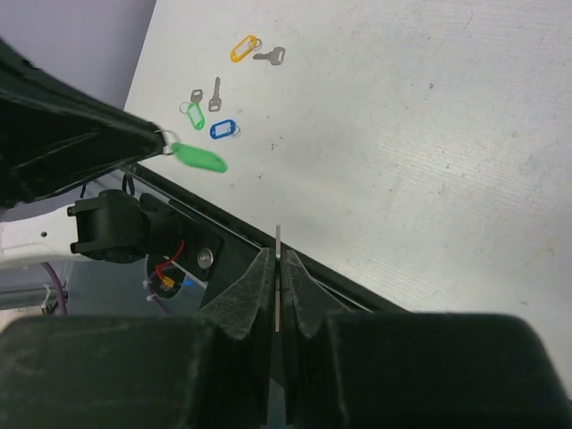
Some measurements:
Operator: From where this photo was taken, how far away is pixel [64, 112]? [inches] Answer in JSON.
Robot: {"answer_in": 7.3}
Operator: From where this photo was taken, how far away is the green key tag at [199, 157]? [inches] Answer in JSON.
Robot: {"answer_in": 9.3}
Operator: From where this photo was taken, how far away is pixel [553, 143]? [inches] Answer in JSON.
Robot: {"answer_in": 11.7}
